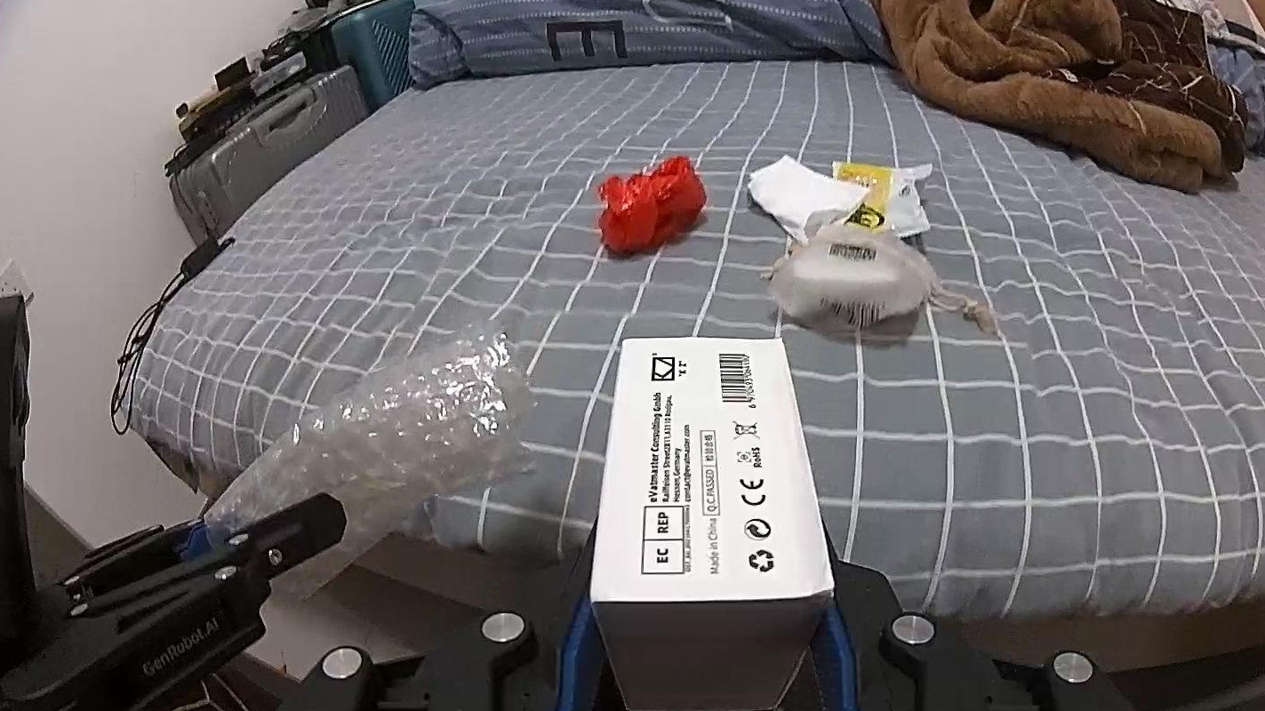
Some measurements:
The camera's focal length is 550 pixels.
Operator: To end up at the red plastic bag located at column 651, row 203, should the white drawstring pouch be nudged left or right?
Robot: left
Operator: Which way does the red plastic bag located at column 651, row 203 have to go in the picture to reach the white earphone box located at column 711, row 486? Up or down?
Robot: down
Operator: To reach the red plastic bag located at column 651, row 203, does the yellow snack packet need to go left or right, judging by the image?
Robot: left
